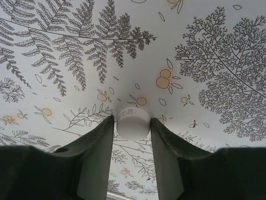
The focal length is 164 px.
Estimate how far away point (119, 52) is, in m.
0.12
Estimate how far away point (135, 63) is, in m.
0.12
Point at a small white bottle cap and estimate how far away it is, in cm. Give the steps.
Pixel: (133, 124)
Edge pixels: (132, 140), (134, 107)
Size in the image = sqrt((134 - 132)^2 + (140 - 107)^2) = 33 px
Physical size: about 3.0 cm
Distance = focal length * physical size / size in the image = 164 * 3.0 / 33 = 14.9 cm
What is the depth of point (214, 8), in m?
0.10
